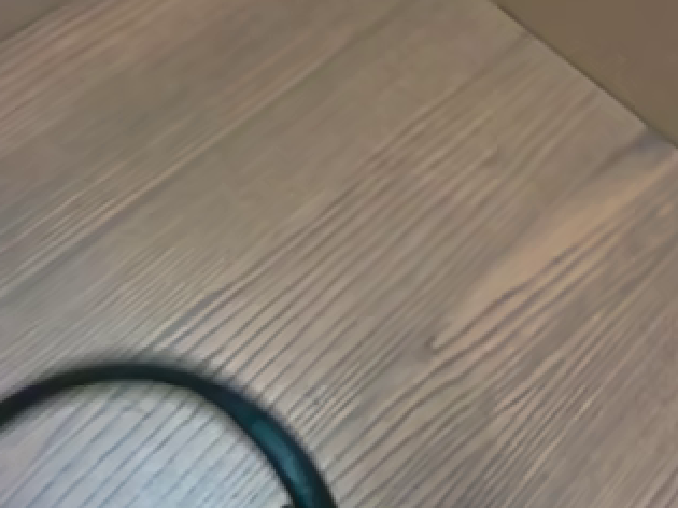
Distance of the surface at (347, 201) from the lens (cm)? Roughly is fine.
Approx. 49 cm.

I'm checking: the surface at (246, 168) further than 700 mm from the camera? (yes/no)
No.

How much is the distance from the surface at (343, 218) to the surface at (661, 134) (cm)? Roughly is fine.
Approx. 26 cm.

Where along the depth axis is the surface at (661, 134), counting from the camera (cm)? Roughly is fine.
Approx. 54 cm.

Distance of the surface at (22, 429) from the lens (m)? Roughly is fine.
Approx. 0.41 m.

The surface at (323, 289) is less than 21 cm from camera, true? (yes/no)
No.

